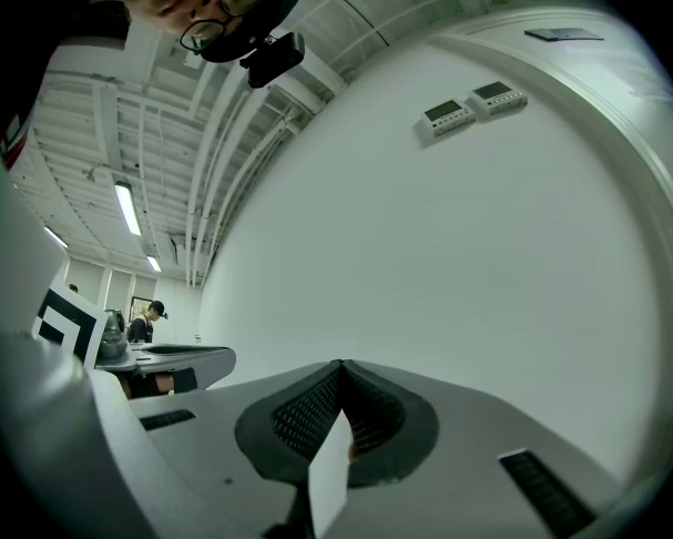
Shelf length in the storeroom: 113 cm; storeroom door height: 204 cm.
1. Estimate the real-world distance between the white wall at column 449, row 258 and the spot at column 455, row 285. [m]
0.035 m.
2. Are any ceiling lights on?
Yes, they are.
3. Is the camera closer to the spot at column 427, row 229 than to the white wall at column 449, row 258? Reply YES or NO.
NO.
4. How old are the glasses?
Can't tell from the photo.
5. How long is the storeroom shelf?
The storeroom shelf is 113 cm long.
6. Which sits further from the lens, the spot at column 191, row 314 or the spot at column 455, row 285?
The spot at column 191, row 314.
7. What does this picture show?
A fisheye view from a gripper with dark textured fingers shows a large white wall with two small devices mounted on it, a white ceiling with pipes and lights, part of a person wearing glasses close by, and another person in a cap in the background.
